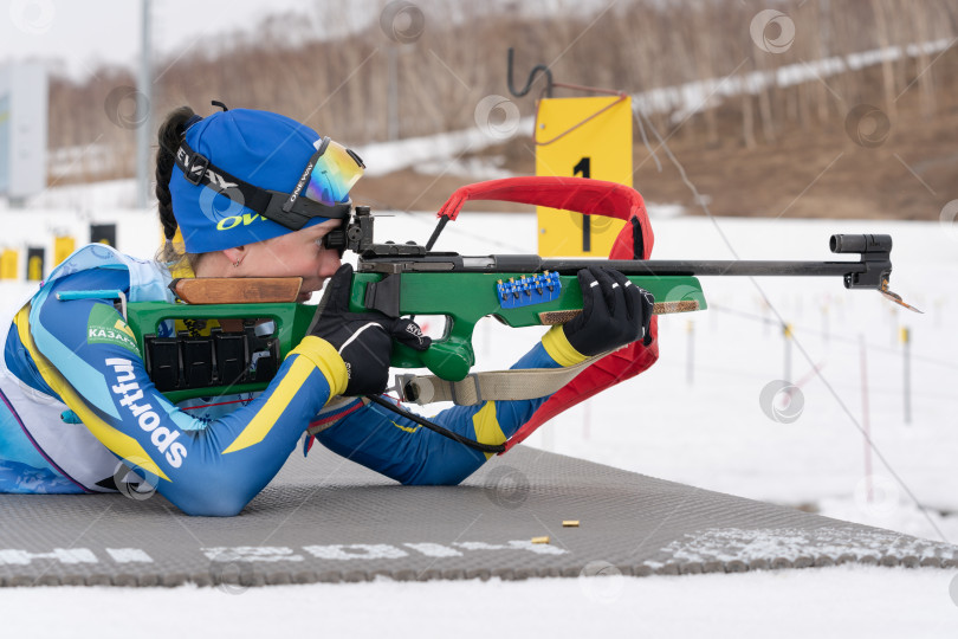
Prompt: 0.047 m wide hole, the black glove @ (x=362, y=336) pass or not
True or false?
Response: False

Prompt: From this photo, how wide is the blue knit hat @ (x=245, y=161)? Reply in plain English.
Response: Maybe 0.21 m.

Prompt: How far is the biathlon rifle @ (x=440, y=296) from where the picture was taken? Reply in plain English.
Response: Close to 2.14 m.

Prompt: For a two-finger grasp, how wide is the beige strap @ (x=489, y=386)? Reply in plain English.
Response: 0.04 m, roughly.

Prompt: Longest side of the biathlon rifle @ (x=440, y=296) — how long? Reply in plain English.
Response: It measures roughly 1.03 m.

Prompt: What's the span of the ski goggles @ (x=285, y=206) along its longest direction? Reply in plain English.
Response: I make the ski goggles @ (x=285, y=206) about 0.23 m.

